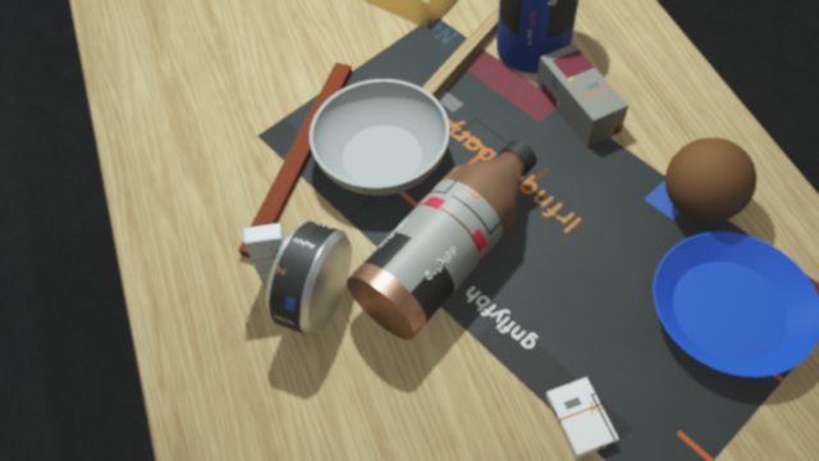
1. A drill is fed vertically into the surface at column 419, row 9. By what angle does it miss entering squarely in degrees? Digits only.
90
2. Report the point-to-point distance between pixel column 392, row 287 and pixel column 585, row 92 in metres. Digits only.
0.273
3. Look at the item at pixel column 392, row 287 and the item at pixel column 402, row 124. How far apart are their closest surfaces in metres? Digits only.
0.016
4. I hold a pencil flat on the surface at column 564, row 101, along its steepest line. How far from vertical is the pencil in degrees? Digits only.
0
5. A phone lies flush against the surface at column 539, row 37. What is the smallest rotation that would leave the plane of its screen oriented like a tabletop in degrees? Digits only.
90
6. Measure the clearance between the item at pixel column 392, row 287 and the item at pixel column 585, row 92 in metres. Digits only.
0.067
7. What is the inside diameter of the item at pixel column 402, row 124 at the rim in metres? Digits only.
0.118
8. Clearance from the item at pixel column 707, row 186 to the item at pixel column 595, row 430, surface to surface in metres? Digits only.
0.165
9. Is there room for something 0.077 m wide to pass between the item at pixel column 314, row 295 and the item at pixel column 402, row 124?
no
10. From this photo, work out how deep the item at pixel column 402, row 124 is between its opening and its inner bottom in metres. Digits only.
0.036
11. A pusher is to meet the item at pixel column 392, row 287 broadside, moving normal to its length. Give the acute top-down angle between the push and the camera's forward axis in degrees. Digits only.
51
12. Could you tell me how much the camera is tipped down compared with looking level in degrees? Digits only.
57
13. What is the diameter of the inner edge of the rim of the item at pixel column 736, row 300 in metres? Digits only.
0.122
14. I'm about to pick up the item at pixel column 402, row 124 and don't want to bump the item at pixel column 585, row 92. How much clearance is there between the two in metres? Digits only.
0.111
